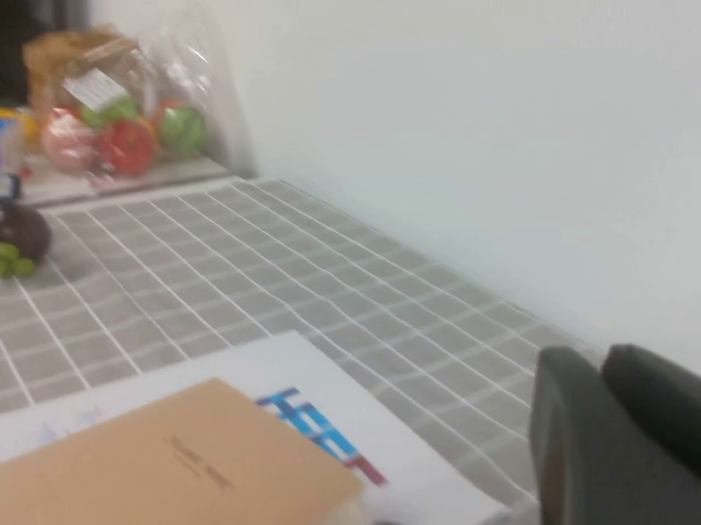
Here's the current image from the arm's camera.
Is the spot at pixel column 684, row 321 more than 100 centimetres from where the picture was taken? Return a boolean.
False
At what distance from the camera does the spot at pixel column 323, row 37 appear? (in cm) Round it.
Estimated at 75 centimetres.
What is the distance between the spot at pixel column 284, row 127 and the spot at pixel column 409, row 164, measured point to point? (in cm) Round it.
Close to 24 centimetres.
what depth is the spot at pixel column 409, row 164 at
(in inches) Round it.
It's 27 inches away.
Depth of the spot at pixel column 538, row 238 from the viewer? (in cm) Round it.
Depth: 58 centimetres.
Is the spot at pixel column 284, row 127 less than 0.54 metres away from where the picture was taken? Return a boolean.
False
